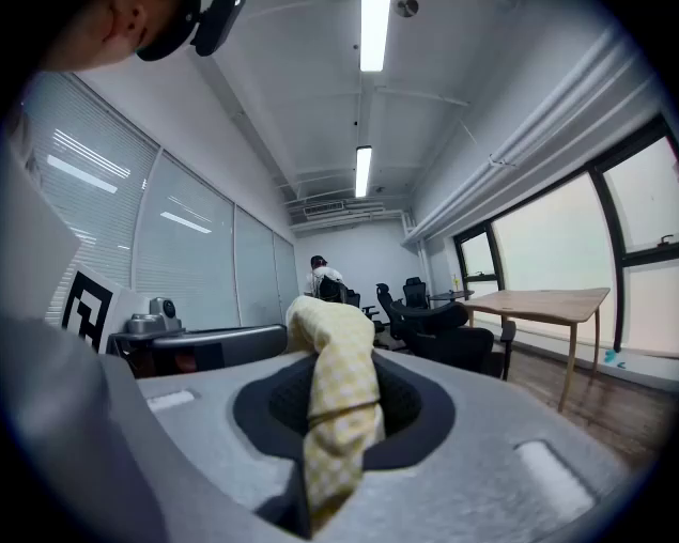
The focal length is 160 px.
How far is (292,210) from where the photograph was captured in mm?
3978

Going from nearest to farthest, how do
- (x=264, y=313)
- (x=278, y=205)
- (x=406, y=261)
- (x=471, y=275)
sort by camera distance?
(x=264, y=313) → (x=471, y=275) → (x=278, y=205) → (x=406, y=261)

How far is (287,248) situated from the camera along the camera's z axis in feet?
12.22

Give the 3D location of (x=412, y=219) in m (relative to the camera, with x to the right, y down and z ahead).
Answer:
(1.943, -1.384, 3.992)

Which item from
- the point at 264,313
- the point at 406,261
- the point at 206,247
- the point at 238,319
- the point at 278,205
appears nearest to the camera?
the point at 206,247

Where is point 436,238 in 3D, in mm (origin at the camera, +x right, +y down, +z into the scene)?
(2209, -735, 3307)

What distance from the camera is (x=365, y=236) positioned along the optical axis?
421.2cm

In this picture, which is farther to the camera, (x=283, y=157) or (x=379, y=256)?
(x=379, y=256)

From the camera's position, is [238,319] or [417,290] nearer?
[238,319]

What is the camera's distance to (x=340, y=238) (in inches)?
167.81

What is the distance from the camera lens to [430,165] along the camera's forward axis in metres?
2.60

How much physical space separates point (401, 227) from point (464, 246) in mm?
1770

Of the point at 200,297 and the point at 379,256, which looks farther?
the point at 379,256

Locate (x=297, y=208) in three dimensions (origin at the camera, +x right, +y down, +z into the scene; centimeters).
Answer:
(-106.2, -158.6, 389.0)

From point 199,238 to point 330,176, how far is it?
2.57 meters

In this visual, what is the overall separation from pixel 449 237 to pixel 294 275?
12.063ft

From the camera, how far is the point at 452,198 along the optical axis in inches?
70.00

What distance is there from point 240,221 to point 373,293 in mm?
3273

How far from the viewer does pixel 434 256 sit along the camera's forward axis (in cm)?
351.0

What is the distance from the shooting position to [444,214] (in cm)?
221.9

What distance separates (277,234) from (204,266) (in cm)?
204.8

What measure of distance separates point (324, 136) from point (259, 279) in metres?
2.55

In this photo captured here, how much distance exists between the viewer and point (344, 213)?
381.7cm
